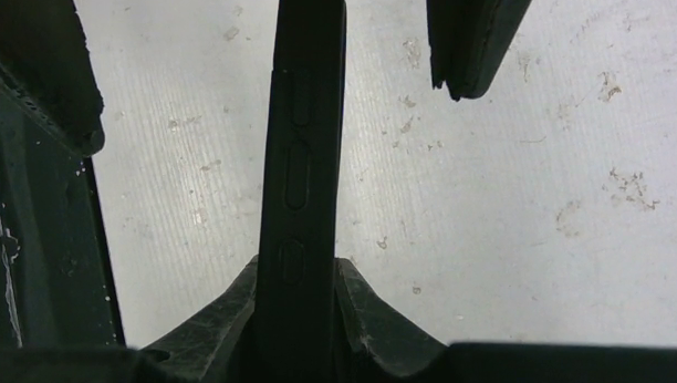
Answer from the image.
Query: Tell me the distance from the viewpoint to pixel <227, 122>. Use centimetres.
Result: Roughly 32.0 centimetres
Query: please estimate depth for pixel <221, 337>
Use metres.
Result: Roughly 0.082 metres
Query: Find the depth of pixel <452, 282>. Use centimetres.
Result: Roughly 31.7 centimetres
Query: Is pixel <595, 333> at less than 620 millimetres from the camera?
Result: Yes
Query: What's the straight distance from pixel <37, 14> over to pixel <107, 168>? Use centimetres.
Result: Roughly 25.5 centimetres
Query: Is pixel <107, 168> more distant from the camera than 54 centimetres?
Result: No
